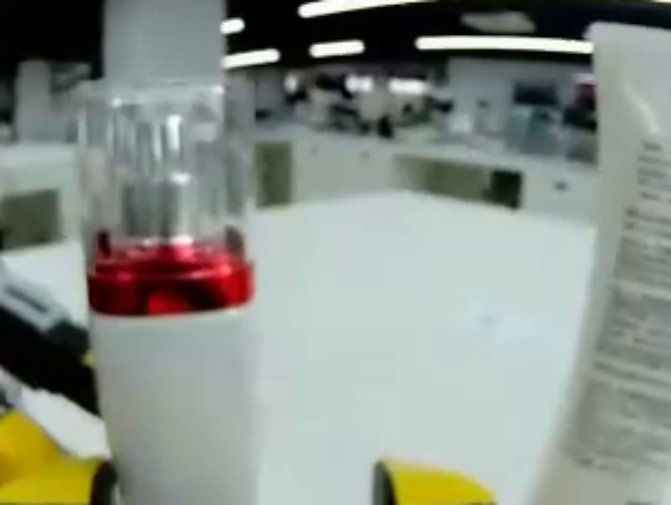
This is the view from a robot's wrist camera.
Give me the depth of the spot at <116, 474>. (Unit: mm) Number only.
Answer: 98
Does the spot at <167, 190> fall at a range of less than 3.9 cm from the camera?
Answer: no
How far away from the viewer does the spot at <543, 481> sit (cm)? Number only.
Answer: 11.5
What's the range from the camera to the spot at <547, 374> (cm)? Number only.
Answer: 30.5
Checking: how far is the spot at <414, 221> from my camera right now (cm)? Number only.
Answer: 77.0
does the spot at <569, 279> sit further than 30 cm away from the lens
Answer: yes
